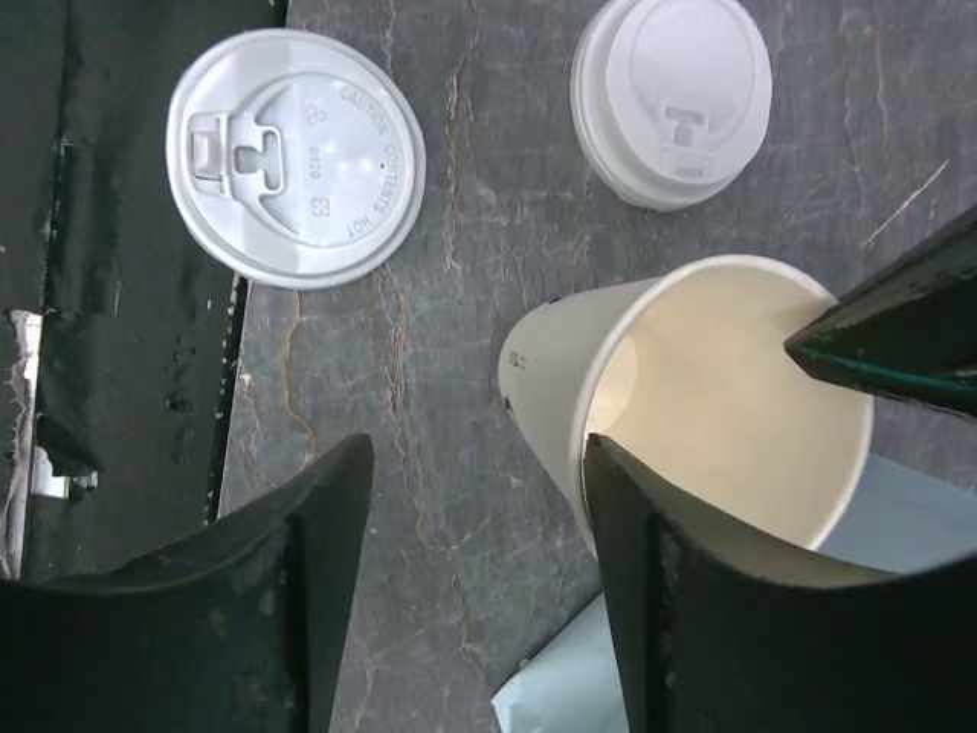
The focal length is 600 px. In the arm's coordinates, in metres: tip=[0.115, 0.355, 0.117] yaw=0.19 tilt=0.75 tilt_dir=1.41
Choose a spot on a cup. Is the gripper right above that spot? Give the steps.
Cup: pixel (669, 365)
Going straight down, the gripper lands at: (400, 376)
Gap right in the image ≈ 0.090 m
Gap up in the image ≈ 0.008 m
Image right, in the arm's axes = (cos(yaw), sin(yaw)) = (cos(0.19), sin(0.19)) = (0.982, 0.189)
Image up, in the arm's axes = (-sin(yaw), cos(yaw)) = (-0.189, 0.982)
Move = gap right * image right + gap up * image up = 0.090 * (0.982, 0.189) + 0.008 * (-0.189, 0.982) = (0.087, 0.025) m
New position = tip + move = (0.115, 0.355) + (0.087, 0.025) = (0.202, 0.380) m
Length of the move = sqrt(0.087^2 + 0.025^2) = 0.091 m
Lined up (within 0.02 m)? 0.091 >= 0.02, so no
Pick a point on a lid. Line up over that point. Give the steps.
Lid: pixel (296, 144)
Going straight down, the gripper lands at: (400, 376)
Gap right in the image ≈ -0.037 m
Gap up in the image ≈ 0.087 m
Image right, in the arm's axes = (cos(yaw), sin(yaw)) = (cos(0.19), sin(0.19)) = (0.982, 0.189)
Image up, in the arm's axes = (-sin(yaw), cos(yaw)) = (-0.189, 0.982)
Move = gap right * image right + gap up * image up = -0.037 * (0.982, 0.189) + 0.087 * (-0.189, 0.982) = (-0.053, 0.078) m
New position = tip + move = (0.115, 0.355) + (-0.053, 0.078) = (0.062, 0.433) m
Length of the move = sqrt((-0.053)^2 + 0.078^2) = 0.094 m
Already lined up (within 0.02 m)? 0.094 >= 0.02, so no
